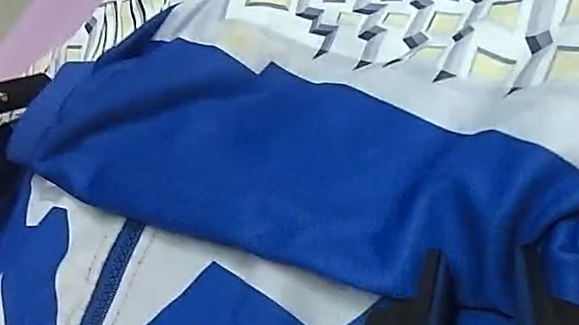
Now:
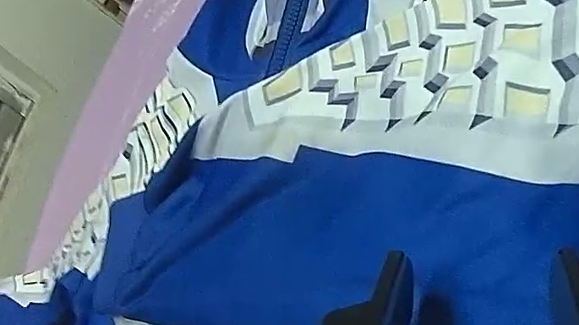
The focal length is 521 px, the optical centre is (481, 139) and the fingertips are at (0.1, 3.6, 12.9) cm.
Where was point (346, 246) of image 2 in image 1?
[288, 164]
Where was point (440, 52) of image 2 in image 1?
[428, 15]
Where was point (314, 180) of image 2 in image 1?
[271, 95]
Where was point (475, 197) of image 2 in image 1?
[419, 144]
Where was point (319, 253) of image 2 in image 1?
[258, 160]
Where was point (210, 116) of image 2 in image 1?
[183, 7]
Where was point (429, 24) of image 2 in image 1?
out of view
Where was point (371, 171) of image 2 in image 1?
[329, 100]
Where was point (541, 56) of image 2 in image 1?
[516, 29]
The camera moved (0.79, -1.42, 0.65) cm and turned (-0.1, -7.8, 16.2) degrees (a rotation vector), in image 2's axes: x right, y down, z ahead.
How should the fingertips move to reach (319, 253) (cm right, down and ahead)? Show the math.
Same point in image 1: (258, 160)
Lens distortion: large, but it mostly cancels out here
Corrected for the turn = (258, 160) rotated by (0.1, 7.8, -16.2) degrees = (351, 207)
Disparity in y = 207 - 253 = -46 px
Pixels from centre = 207 - 139 = 68 px
Depth = (focal length × move down - pixels from centre × move ahead) / disparity = (521 × (-1.42) - 68 × 0.65) / (-46) = (-739.82 - 44.2) / (-46) = -784.02 / (-46) = 17.0 cm
Right of the camera ≈ -5.6 cm
Down from the camera ≈ 3.9 cm
Offset = (right, down, depth) - fingertips = (-5.6, 3.9, 17.0) - (0.1, 3.6, 12.9) = (-5.7, 0.3, 4.1) cm
Between the fingers? no
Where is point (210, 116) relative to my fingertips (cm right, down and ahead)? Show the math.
Same point in image 1: (183, 7)
Lens distortion: too large to triangulate
Estimated depth ≈ 22.1 cm
Right of the camera ≈ -12.8 cm
Down from the camera ≈ -1.1 cm
Offset = (right, down, depth) - fingertips = (-12.8, -1.1, 22.1) - (0.1, 3.6, 12.9) = (-12.9, -4.7, 9.2) cm
Between the fingers? no
